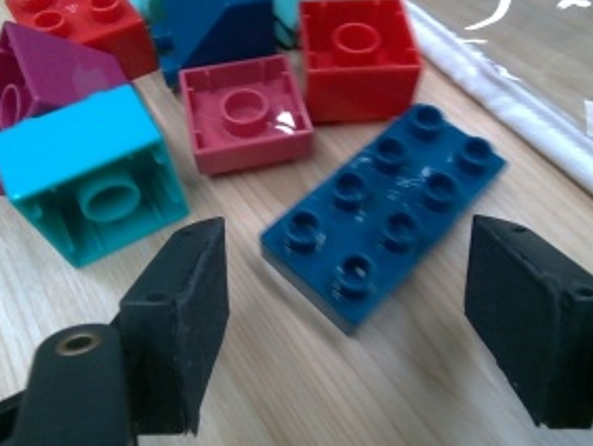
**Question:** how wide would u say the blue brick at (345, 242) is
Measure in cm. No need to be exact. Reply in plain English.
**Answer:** Side to side, the width of the blue brick at (345, 242) is about 3 cm.

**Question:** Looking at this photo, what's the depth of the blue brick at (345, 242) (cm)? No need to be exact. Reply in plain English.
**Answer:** In this image, the depth of the blue brick at (345, 242) is roughly 11 cm.

